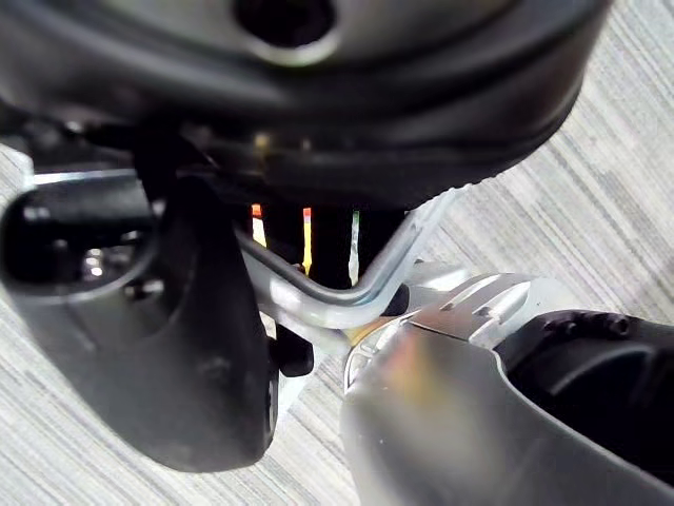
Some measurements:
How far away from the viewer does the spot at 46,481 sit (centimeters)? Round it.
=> About 81 centimeters
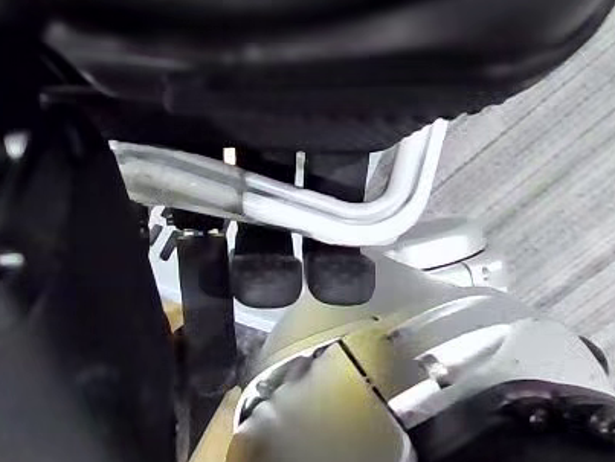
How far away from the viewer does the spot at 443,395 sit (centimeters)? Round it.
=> About 14 centimeters
